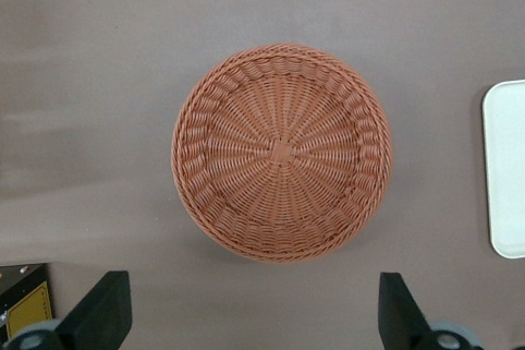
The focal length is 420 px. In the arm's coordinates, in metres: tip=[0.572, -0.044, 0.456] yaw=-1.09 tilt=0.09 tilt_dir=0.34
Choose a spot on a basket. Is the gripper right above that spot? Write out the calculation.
Basket: at (282, 134)
Spot straight below the gripper: (275, 157)
Offset right in the picture ≈ 0.010 m
Offset up in the picture ≈ 0.033 m
Picture right, in the arm's axes = (cos(yaw), sin(yaw)) = (cos(-1.09), sin(-1.09)) = (0.462, -0.887)
Picture up, in the arm's axes = (-sin(yaw), cos(yaw)) = (0.887, 0.462)
Move = offset right × picture right + offset up × picture up = 0.010 × (0.462, -0.887) + 0.033 × (0.887, 0.462) = (0.034, 0.006) m
New position = tip + move = (0.572, -0.044) + (0.034, 0.006) = (0.606, -0.038) m
Length of the move = √(0.034² + 0.006²) = 0.035 m
Lined up (within 0.02 m)? 0.035 ≥ 0.02, so no
